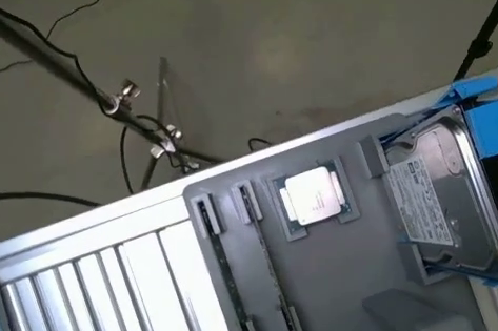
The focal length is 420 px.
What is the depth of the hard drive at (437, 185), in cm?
26.8
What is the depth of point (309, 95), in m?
1.242
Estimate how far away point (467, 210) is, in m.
0.230
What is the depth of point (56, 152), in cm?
122.8
